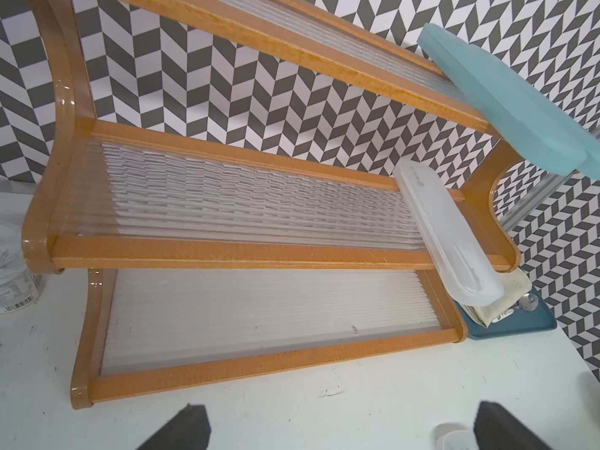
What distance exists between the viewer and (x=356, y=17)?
349 millimetres

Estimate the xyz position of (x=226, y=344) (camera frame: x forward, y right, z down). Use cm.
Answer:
(32.8, -8.4, 13.1)

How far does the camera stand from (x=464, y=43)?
31.3cm

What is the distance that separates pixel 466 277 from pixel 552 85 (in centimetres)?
42.0

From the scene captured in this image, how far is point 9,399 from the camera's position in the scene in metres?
0.261

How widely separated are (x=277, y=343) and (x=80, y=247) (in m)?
0.228

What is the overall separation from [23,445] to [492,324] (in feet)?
2.127

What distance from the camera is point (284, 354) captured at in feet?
1.076

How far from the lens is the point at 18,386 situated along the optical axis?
0.267 m

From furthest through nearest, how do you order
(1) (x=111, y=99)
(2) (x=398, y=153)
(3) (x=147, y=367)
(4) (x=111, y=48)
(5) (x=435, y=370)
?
(2) (x=398, y=153) → (5) (x=435, y=370) → (1) (x=111, y=99) → (4) (x=111, y=48) → (3) (x=147, y=367)

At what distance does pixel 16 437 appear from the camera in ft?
0.811

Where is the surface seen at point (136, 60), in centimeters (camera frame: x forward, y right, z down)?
(33.5, -17.3, -16.4)

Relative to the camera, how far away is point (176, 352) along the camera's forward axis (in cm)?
30.8

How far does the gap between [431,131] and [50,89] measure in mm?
512

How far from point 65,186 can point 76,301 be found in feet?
0.575

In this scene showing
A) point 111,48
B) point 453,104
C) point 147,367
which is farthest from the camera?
point 111,48

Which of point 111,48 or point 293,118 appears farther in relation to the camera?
point 293,118

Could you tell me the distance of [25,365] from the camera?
27.7cm

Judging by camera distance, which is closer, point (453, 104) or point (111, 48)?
point (453, 104)

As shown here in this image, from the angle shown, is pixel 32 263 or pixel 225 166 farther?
pixel 225 166

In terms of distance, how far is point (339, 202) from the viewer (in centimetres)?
32.5

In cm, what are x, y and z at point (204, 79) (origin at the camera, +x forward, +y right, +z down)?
(36.0, -11.0, -16.0)

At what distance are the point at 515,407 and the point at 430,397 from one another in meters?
0.169
